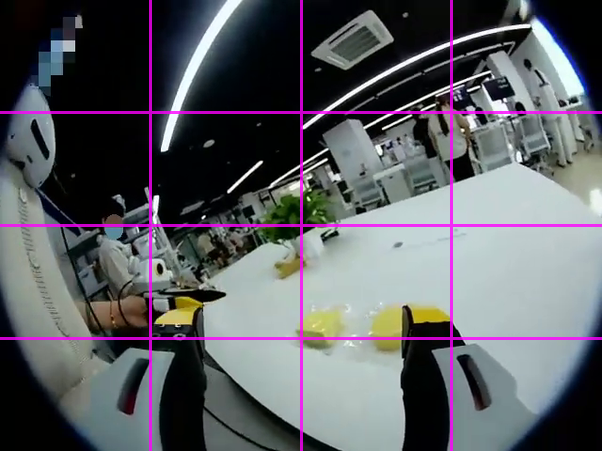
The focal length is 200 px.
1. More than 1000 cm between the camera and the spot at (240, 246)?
No
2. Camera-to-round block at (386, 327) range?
28 cm
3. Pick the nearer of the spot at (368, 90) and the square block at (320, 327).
The square block at (320, 327)
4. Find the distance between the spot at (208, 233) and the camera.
565 cm
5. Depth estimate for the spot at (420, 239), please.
57 cm
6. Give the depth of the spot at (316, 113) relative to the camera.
399 cm
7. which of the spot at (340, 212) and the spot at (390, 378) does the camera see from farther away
The spot at (340, 212)
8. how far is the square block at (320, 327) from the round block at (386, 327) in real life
14 cm
